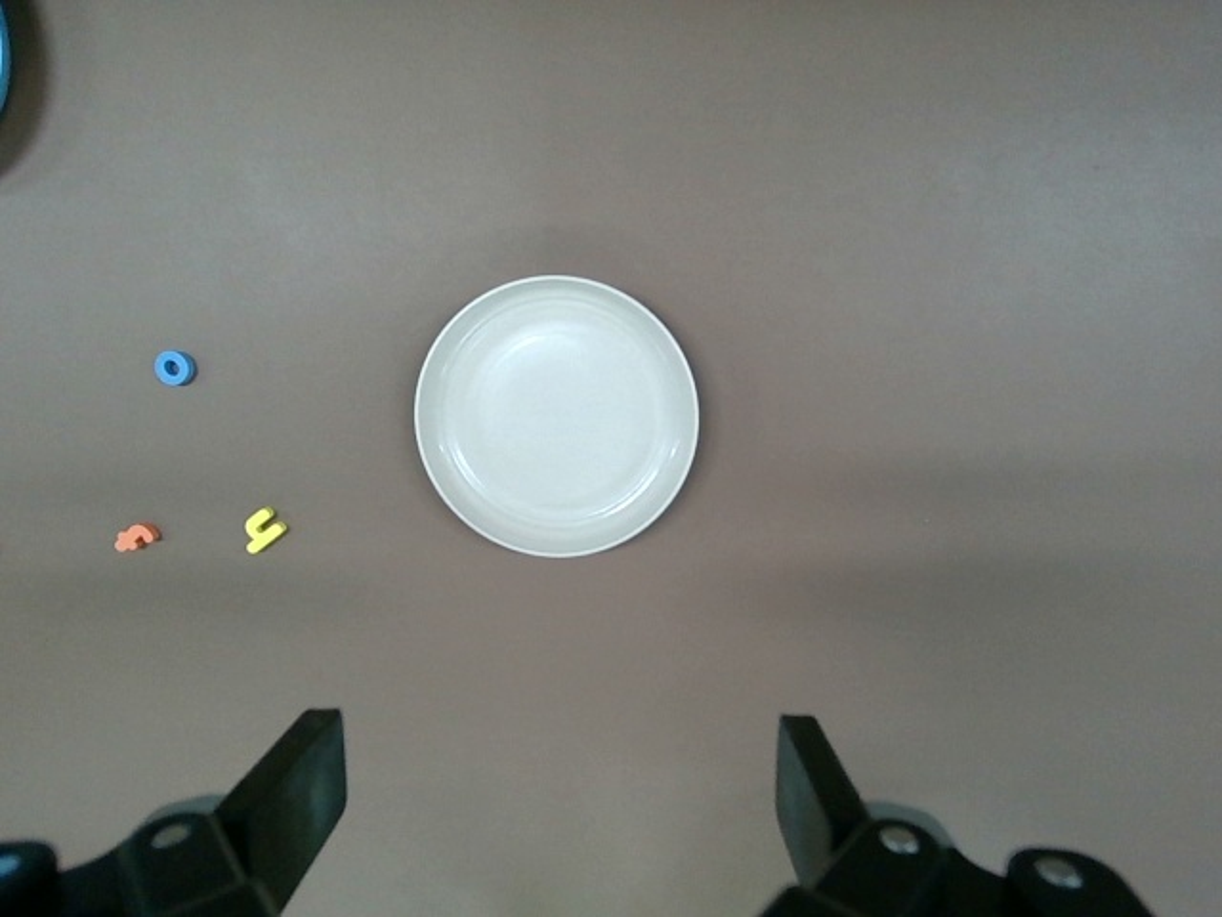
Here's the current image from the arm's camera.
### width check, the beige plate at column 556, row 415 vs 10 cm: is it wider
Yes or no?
yes

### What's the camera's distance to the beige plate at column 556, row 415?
roughly 0.536 m

